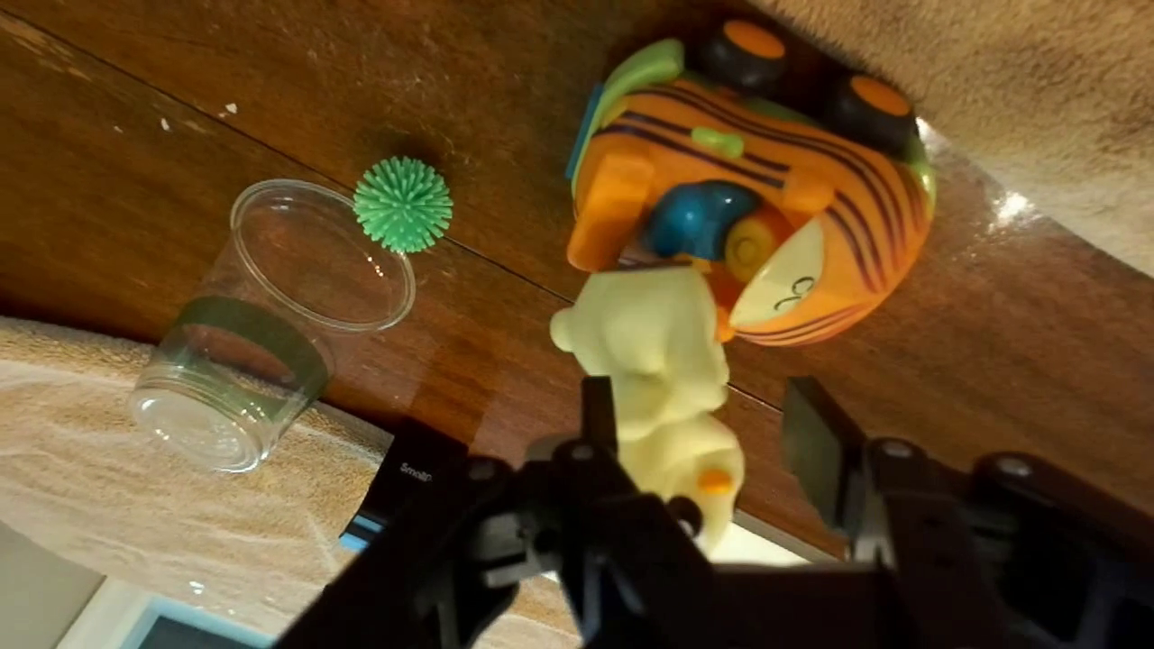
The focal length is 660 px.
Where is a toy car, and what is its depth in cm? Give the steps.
Pixel: (751, 190)
Endpoints: (586, 114), (913, 261)
Size in pixels = sqrt((913 - 586)^2 + (261 - 114)^2) = 359 px
Real size: about 11.3 cm
Distance = focal length * real size / size in pixels = 660 * 11.3 / 359 = 20.8 cm
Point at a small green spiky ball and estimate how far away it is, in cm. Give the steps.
Pixel: (402, 204)
Endpoints: (361, 180), (445, 227)
Size in pixels = sqrt((445 - 361)^2 + (227 - 180)^2) = 96 px
Real size: about 3.7 cm
Distance = focal length * real size / size in pixels = 660 * 3.7 / 96 = 25.4 cm
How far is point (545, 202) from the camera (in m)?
0.281
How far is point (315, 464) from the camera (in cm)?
48.0
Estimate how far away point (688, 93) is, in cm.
20.1
